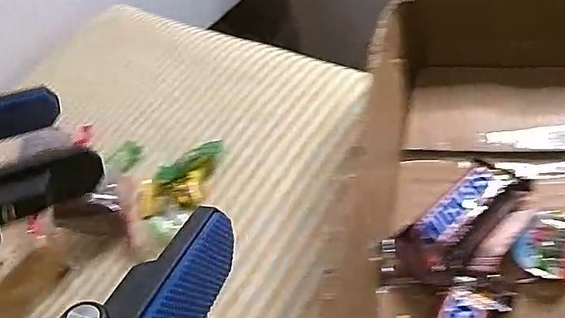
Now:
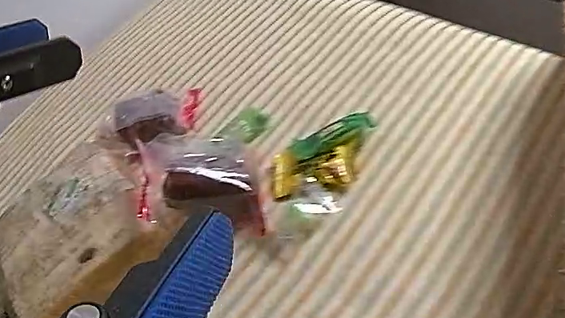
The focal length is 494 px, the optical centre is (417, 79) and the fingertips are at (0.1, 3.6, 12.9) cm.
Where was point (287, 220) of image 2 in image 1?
[150, 236]
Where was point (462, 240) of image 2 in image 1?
[291, 249]
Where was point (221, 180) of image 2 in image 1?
[94, 202]
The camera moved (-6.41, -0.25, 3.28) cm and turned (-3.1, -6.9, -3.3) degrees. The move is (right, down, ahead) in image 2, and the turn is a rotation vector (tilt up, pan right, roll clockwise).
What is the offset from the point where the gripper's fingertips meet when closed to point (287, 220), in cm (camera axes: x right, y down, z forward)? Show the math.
Same point in image 1: (150, 236)
Lens distortion: too large to triangulate
Depth by eye ≈ 24.2 cm
Right of the camera ≈ -6.7 cm
Down from the camera ≈ 7.3 cm
Offset = (right, down, depth) − fingertips = (-6.7, 7.3, 24.2) − (0.1, 3.6, 12.9) = (-6.8, 3.7, 11.3) cm
If I closed now, would that point be between the fingertips? no
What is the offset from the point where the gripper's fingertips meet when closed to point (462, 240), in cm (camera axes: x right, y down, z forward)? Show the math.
Same point in image 1: (291, 249)
Lens distortion: too large to triangulate
Depth by eye ≈ 22.7 cm
Right of the camera ≈ 2.2 cm
Down from the camera ≈ 7.7 cm
Offset = (right, down, depth) − fingertips = (2.2, 7.7, 22.7) − (0.1, 3.6, 12.9) = (2.1, 4.1, 9.8) cm
If I closed now, would that point be between the fingertips? no
